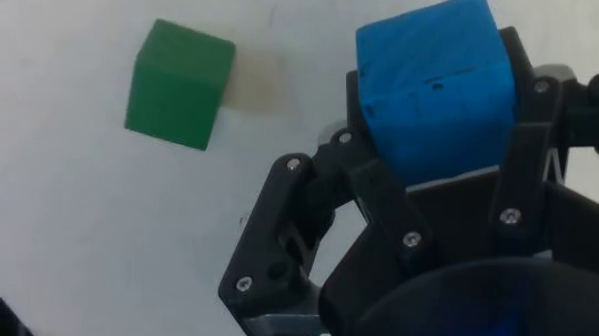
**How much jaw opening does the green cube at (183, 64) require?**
It's about 4.9 cm across.

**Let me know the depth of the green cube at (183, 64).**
Roughly 38.3 cm.

